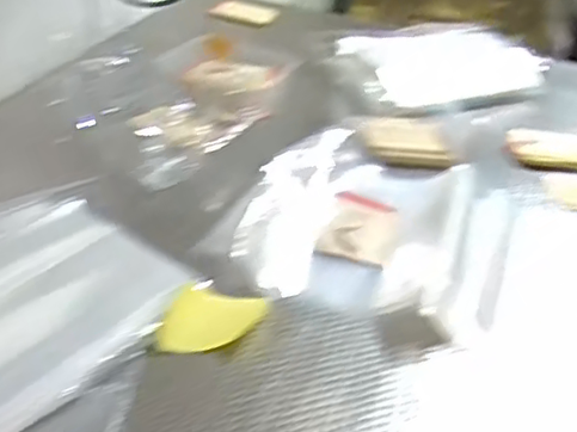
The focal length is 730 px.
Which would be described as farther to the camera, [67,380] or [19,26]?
[19,26]

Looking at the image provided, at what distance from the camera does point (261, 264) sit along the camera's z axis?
84.8 cm

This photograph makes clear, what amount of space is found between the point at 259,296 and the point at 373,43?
2.325 feet

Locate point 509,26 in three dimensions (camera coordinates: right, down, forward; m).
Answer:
(0.812, -0.697, 2.742)

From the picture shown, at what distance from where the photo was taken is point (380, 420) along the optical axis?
2.365 ft

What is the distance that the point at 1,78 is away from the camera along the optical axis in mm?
1109

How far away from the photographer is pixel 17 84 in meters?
1.134

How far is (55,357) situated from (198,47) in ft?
2.113

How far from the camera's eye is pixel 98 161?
1.070 metres

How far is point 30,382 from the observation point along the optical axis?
698mm

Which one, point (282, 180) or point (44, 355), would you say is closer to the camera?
point (44, 355)

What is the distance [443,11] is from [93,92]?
1982 mm

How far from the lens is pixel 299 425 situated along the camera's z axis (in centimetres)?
69.3

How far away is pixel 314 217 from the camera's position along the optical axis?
96.1 centimetres

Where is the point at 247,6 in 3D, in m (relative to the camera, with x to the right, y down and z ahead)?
(-0.091, -0.469, 1.637)

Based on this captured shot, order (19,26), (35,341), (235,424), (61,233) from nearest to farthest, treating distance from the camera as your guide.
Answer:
(235,424)
(35,341)
(61,233)
(19,26)

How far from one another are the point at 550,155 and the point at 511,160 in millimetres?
67

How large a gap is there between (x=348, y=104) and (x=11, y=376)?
0.745 metres

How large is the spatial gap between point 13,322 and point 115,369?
144 millimetres

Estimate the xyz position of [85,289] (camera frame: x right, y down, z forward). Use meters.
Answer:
(-0.232, 0.084, 0.826)

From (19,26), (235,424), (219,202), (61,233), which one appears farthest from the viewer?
(19,26)

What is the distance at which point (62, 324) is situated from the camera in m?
0.781

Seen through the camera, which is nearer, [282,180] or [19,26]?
[282,180]
